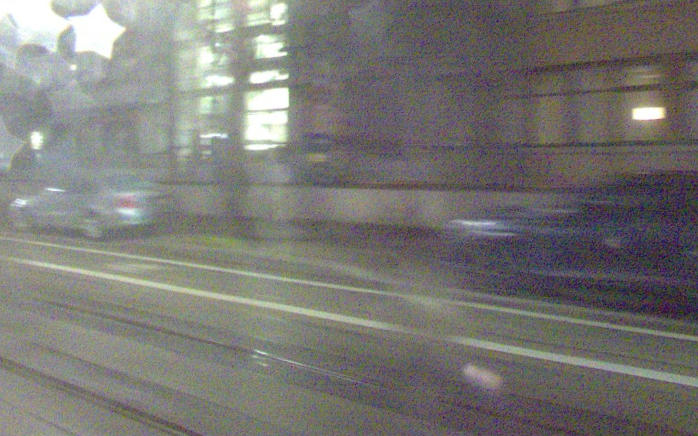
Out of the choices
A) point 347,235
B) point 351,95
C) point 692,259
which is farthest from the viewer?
point 351,95

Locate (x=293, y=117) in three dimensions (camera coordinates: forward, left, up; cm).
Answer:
(2474, 205, 359)

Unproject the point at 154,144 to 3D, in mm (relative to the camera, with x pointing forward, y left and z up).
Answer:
(27422, 7953, 2911)

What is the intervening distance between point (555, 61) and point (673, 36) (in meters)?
3.47

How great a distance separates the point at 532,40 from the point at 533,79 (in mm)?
1277

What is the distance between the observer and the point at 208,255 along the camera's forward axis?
1203 centimetres

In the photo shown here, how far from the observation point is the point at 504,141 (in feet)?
68.5

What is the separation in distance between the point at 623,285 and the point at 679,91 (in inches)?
573

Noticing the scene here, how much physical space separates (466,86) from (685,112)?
649 cm

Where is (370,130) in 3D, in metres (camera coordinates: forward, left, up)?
(22.88, -0.71, 2.85)

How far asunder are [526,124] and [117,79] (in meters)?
24.9

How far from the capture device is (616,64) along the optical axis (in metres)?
21.1

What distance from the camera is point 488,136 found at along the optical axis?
796 inches

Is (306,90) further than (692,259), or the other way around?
(306,90)

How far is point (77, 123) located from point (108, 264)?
31246mm

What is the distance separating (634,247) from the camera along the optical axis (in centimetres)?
773

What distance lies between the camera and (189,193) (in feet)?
64.7

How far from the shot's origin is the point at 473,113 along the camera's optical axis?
1959 cm

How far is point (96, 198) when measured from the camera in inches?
580

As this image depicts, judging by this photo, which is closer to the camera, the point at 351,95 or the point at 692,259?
the point at 692,259

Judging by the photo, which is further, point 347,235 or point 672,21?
point 672,21

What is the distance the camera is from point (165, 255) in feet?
41.2

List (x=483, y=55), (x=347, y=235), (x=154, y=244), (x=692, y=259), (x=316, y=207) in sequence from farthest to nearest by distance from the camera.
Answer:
(x=483, y=55), (x=316, y=207), (x=347, y=235), (x=154, y=244), (x=692, y=259)
